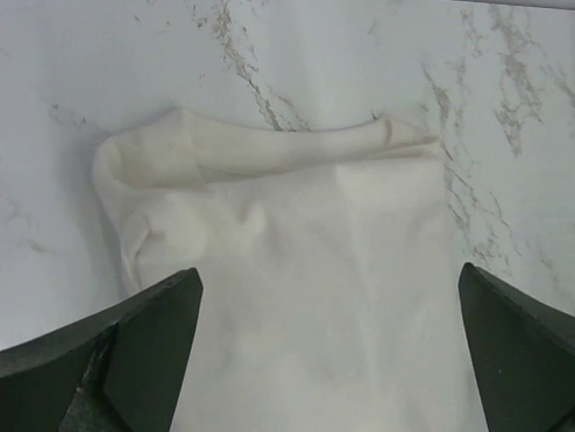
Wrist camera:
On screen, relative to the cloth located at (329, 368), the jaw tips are higher.
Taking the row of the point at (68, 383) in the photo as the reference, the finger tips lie above it.
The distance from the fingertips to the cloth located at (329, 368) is 149 mm.
